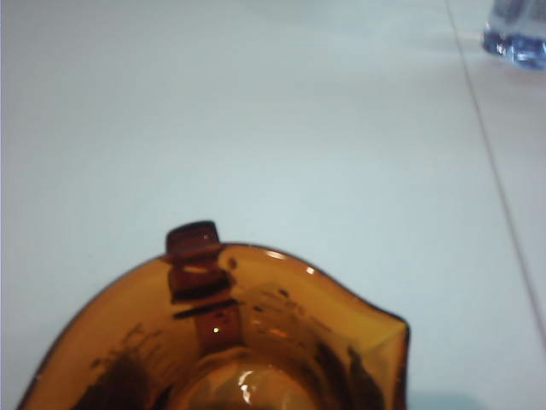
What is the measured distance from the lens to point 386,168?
199 millimetres

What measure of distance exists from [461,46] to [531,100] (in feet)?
0.228

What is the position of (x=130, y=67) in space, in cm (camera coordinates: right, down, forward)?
(-10.7, -10.0, 28.5)

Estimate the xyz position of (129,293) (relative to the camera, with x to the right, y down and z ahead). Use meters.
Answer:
(-0.030, 0.018, 0.078)

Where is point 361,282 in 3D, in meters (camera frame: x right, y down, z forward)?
(0.034, 0.032, 0.157)

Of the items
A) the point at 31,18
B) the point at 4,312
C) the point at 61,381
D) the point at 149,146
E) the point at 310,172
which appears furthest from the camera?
the point at 31,18

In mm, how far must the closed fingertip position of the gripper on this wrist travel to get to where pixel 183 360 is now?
14

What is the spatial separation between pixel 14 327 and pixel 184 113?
0.146 metres

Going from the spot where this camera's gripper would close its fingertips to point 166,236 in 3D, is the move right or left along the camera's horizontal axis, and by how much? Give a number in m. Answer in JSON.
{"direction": "left", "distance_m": 0.043}

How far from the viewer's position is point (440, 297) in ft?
0.495

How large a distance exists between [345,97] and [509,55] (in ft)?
0.368

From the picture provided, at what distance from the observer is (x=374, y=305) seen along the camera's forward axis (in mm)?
151

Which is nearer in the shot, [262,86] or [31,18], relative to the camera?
[262,86]

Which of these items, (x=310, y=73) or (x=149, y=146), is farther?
(x=310, y=73)

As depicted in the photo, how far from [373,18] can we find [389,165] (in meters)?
0.168

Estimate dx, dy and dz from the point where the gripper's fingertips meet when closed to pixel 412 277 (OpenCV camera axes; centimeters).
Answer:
(6.3, -0.7, 6.2)

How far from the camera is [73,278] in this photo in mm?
169

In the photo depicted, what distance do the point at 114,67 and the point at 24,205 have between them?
134mm

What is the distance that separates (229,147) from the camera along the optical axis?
0.718 ft

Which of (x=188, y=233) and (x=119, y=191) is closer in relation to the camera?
(x=188, y=233)

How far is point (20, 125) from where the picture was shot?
0.246 metres

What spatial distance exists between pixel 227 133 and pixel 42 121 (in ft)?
0.400

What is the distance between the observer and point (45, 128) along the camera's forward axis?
0.242 metres

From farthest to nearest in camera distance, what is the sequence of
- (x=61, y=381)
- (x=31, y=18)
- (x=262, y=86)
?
(x=31, y=18), (x=262, y=86), (x=61, y=381)

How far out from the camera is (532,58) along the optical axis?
24.3cm

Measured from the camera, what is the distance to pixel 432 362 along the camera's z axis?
0.135 metres

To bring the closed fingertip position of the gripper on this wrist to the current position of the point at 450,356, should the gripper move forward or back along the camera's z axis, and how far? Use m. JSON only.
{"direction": "forward", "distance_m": 0.040}
